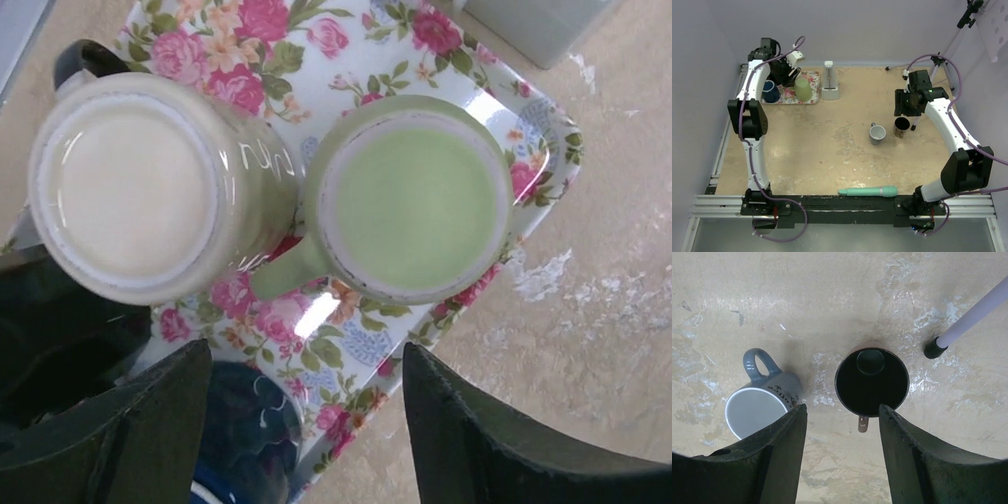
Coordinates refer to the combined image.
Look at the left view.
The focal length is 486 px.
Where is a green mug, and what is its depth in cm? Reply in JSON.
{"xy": [411, 203], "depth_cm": 14.4}
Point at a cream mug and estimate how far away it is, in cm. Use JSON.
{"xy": [130, 186], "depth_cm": 16.9}
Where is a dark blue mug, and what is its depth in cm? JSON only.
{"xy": [240, 440], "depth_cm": 22.0}
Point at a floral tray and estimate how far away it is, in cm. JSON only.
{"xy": [360, 339], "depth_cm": 26.1}
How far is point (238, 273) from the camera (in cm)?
26.0
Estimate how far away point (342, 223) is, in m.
0.15
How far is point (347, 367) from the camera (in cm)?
26.6
